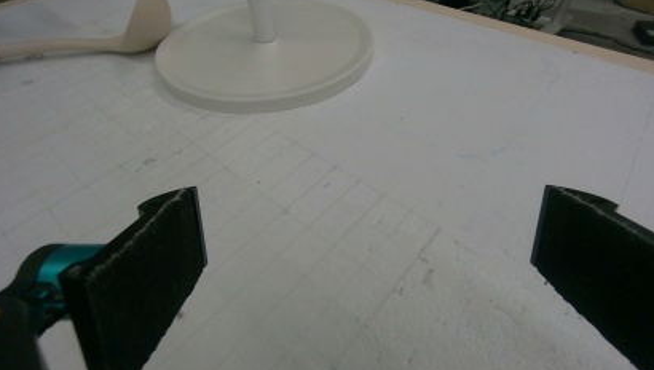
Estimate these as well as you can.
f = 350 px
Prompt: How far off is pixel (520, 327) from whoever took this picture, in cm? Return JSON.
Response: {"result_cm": 15.9}

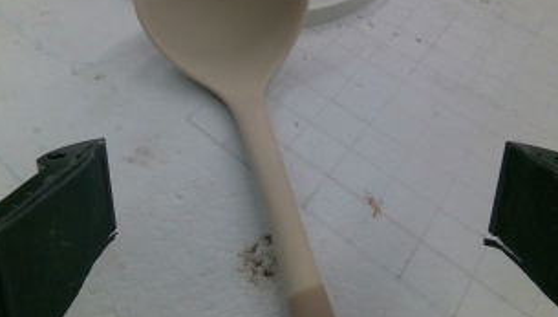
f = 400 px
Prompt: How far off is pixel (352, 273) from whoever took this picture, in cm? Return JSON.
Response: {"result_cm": 16.3}

